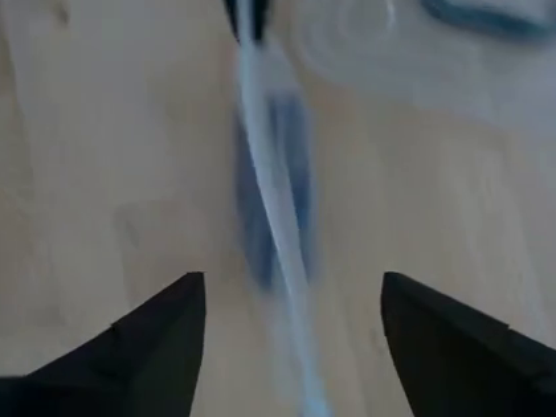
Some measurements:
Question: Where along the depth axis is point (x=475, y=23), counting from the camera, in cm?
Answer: 29.3

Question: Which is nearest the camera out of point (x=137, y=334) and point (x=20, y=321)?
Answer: point (x=137, y=334)

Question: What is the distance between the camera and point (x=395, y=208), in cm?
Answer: 28.5

